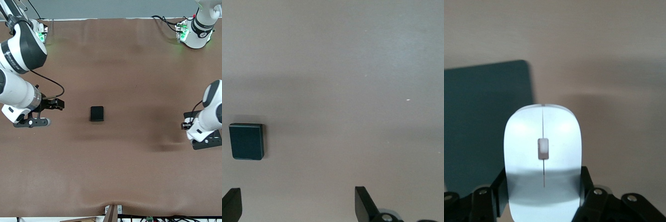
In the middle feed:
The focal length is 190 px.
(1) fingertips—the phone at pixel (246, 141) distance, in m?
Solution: ~0.294 metres
